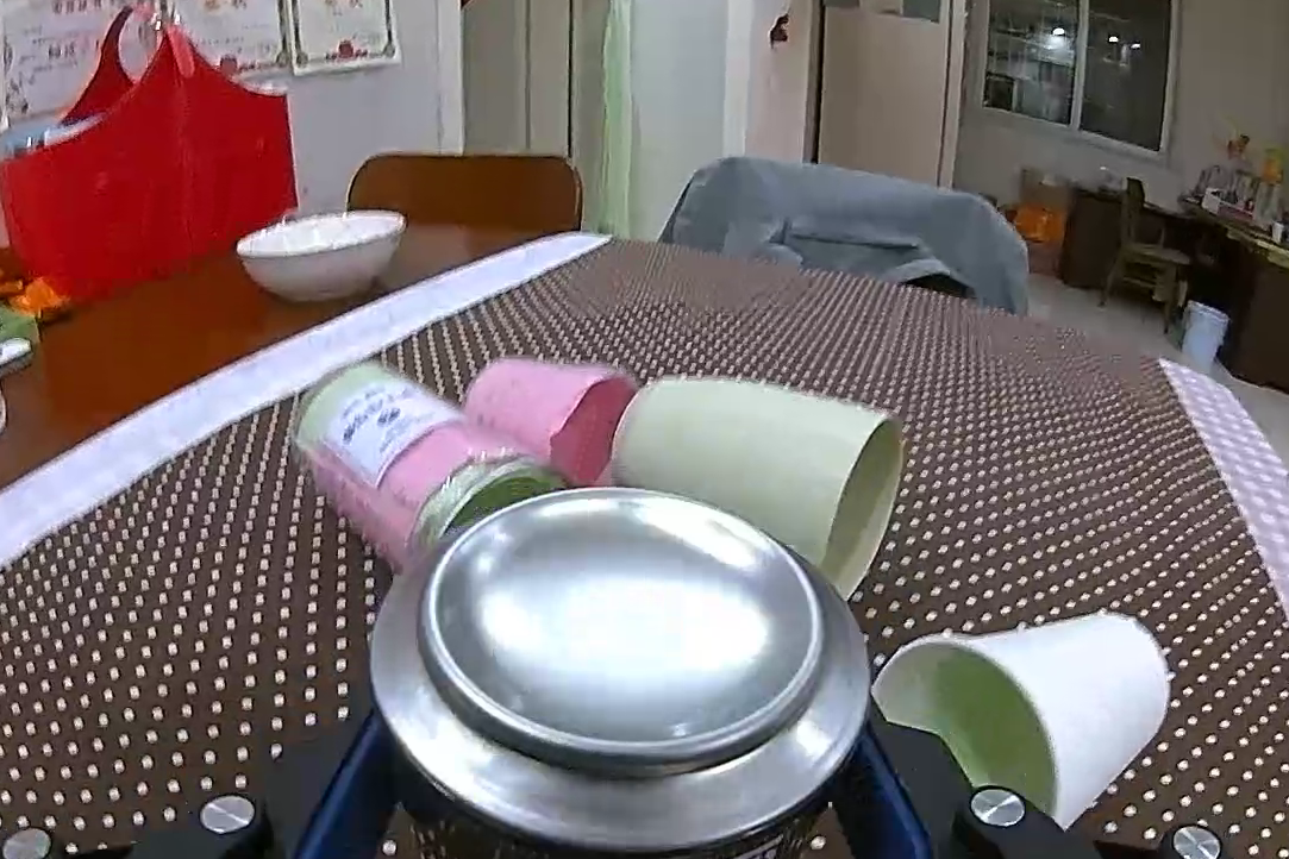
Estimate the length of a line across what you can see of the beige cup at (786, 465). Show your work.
Actual span ≈ 11.8 cm
Endpoints: (641, 391), (888, 517)
Apparent span = √((888 - 641)² + (517 - 391)²) = 277 px
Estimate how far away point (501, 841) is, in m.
0.071
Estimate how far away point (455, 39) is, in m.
1.425
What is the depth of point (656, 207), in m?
2.374
